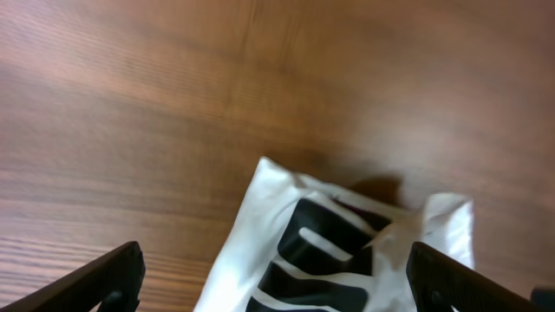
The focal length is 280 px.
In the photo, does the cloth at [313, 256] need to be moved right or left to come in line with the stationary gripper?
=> Left
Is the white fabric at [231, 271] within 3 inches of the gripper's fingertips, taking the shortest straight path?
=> Nope
